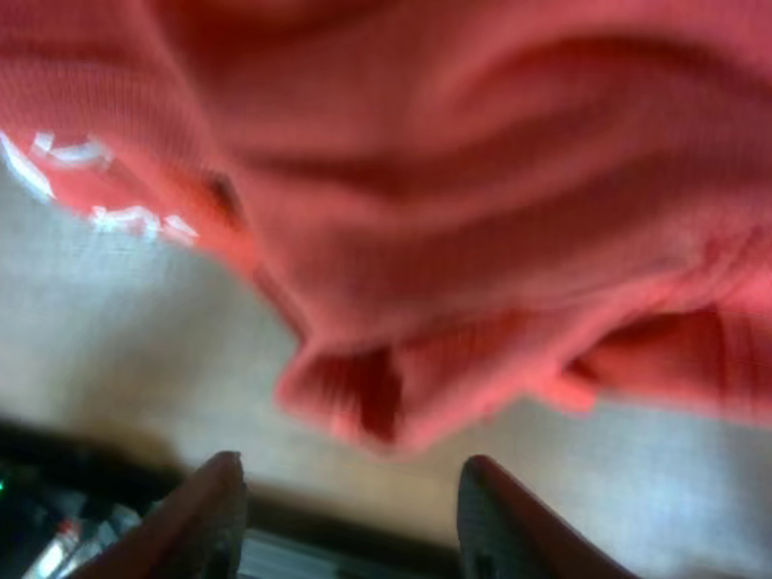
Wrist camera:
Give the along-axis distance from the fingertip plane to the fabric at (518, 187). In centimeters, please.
Around 2.1 cm forward.
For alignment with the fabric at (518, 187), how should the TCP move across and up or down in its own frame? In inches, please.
The gripper should go 1.2 in right and 1.9 in up.
